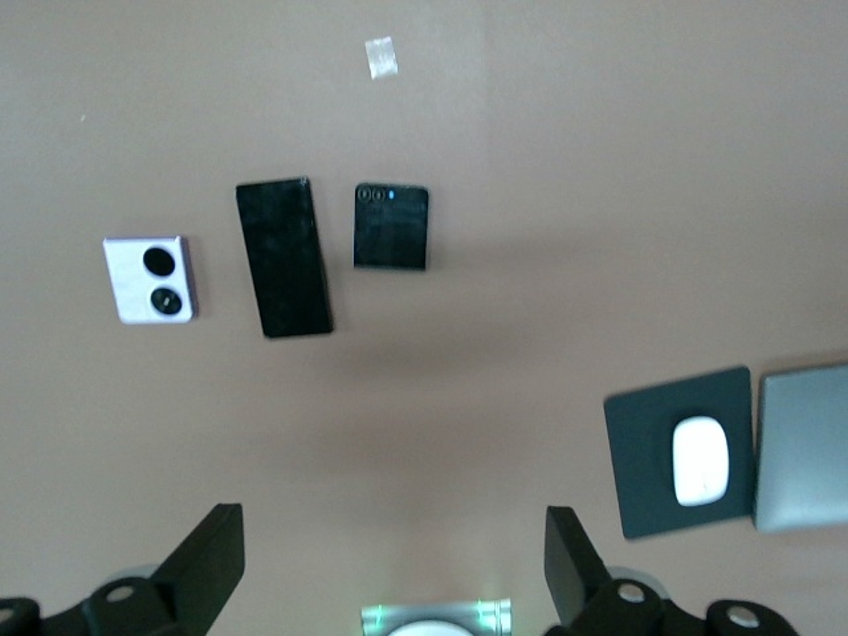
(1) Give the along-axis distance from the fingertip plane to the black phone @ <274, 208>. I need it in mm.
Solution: around 339 mm
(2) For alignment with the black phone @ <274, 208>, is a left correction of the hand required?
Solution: yes
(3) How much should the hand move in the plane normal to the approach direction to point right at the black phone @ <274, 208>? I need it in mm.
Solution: left 137 mm; up 143 mm
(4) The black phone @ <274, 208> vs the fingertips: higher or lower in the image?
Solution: higher
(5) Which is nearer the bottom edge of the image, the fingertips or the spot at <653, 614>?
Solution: the spot at <653, 614>
